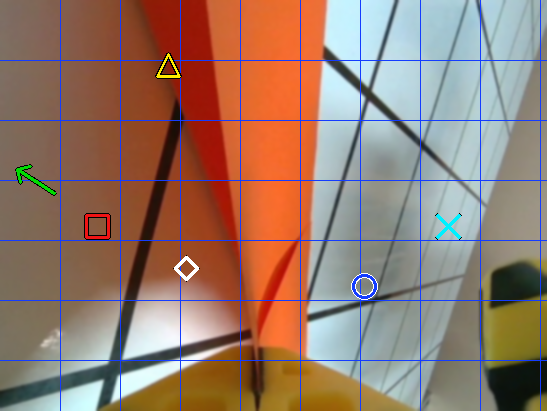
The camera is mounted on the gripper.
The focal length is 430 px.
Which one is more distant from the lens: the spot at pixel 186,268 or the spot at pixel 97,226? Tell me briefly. The spot at pixel 186,268, by depth.
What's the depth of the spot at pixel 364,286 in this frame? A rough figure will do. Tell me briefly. 25 cm.
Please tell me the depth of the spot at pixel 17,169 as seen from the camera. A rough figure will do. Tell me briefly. About 7 cm from the camera.
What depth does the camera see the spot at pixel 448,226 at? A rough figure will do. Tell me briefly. I'd say 41 cm.
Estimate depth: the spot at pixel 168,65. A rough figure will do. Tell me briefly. It's roughly 9 cm from the lens.
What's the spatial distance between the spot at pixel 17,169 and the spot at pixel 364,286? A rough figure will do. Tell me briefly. Just about 21 cm.
